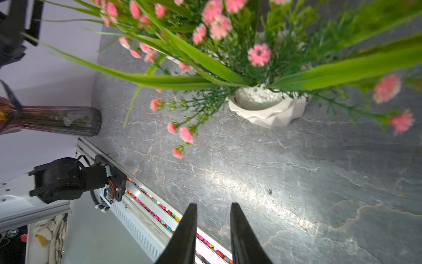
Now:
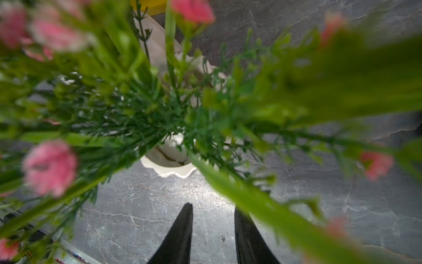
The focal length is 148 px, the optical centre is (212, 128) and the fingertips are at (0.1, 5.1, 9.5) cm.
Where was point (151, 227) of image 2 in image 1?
[207, 175]
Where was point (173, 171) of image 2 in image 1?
[255, 113]
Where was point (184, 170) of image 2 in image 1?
[265, 112]
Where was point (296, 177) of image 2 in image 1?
[350, 147]
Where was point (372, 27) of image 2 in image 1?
out of view
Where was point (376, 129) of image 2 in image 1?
out of view
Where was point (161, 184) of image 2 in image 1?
[221, 143]
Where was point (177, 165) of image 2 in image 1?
[258, 109]
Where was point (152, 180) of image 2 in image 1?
[213, 139]
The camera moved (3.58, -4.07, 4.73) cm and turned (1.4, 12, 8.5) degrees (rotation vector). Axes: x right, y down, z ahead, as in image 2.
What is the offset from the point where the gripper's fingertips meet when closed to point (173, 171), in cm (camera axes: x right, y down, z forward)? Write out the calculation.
Same point in image 1: (255, 113)
Lens distortion: small, but non-square pixels can throw off triangulation
Estimated depth: about 10.2 cm
Right of the camera: about -2.7 cm
Down from the camera: about 2.7 cm
From the fingertips = (right, down, depth) - fingertips = (-2.7, 2.7, 10.2) - (0.1, 5.1, 9.5) = (-2.8, -2.4, 0.7) cm
Is that point where the fingertips would close? no
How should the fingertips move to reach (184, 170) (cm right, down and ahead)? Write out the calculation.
Same point in image 1: (265, 112)
Lens distortion: small, but non-square pixels can throw off triangulation
Estimated depth: about 10.0 cm
Right of the camera: about -1.8 cm
Down from the camera: about 2.6 cm
From the fingertips = (right, down, depth) - fingertips = (-1.8, 2.6, 10.0) - (0.1, 5.1, 9.5) = (-1.9, -2.5, 0.5) cm
Is that point where the fingertips would close? no
